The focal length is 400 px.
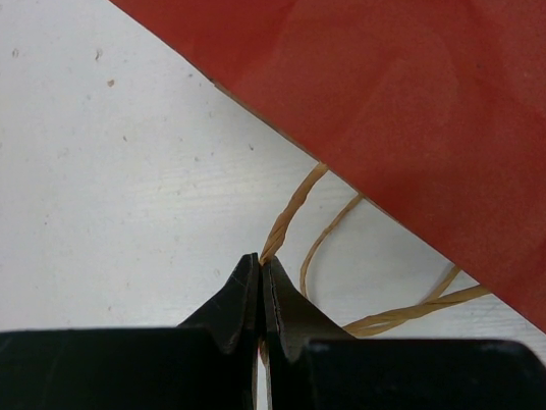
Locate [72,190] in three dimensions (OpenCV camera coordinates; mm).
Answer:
(-168, -12, 331)

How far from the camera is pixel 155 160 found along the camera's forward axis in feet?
1.013

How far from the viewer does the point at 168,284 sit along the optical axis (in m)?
0.308

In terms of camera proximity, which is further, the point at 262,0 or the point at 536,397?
the point at 262,0

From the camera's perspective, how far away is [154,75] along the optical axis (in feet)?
1.011

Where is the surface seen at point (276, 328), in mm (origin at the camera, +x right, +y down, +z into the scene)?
(1, 25, 82)

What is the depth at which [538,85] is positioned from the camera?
134 mm

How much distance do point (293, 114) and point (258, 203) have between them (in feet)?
0.453

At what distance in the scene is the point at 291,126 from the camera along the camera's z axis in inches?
6.08

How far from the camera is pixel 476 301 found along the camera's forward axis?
0.249m

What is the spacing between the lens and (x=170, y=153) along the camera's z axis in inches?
12.02

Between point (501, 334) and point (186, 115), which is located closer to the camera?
point (501, 334)

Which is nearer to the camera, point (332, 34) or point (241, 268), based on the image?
point (241, 268)

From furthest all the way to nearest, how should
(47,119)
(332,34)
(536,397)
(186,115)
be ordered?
(47,119), (186,115), (332,34), (536,397)

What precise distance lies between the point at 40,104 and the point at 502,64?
349 mm

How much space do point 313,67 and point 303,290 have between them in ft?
0.553

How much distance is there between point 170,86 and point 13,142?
0.163 m

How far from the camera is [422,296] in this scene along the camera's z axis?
258mm

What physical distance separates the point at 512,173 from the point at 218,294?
10.8 cm

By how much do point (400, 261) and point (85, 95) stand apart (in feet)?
0.913

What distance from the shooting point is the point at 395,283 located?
0.262 meters

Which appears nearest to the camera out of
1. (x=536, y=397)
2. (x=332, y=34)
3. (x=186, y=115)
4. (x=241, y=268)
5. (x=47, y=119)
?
(x=536, y=397)

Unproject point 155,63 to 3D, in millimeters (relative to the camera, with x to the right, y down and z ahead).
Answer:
(-92, -110, 307)
